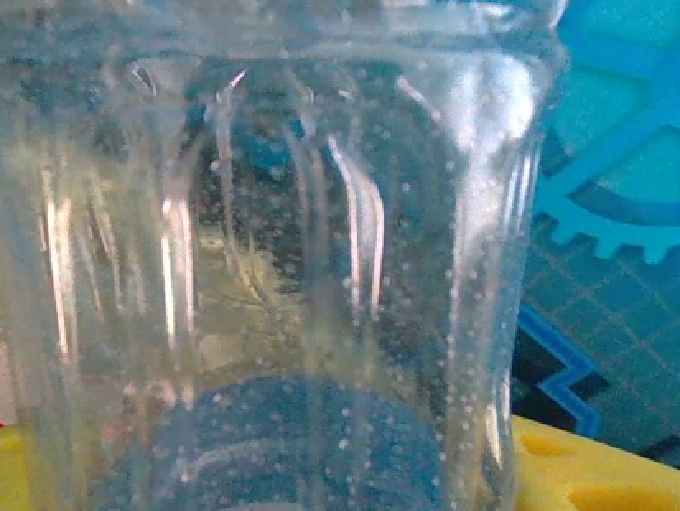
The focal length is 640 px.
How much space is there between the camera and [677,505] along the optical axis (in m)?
0.073

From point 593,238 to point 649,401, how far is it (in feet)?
0.621

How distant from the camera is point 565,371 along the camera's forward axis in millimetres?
574

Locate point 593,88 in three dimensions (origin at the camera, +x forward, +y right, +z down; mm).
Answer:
(423, 162, -108)

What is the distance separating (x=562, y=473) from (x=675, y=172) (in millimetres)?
444

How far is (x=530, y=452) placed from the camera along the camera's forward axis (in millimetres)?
82

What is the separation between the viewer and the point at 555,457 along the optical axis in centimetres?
8.1

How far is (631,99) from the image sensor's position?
0.428m

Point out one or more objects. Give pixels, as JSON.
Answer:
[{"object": "clear bottle", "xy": [256, 229]}]

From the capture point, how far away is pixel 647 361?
1.856ft

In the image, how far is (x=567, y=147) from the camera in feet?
1.472

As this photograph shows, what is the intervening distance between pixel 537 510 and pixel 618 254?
46.9cm

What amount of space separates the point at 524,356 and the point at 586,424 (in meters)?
0.106

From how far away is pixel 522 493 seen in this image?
0.076m

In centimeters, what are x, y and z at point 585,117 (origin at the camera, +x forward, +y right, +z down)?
(43.6, 16.1, -9.1)
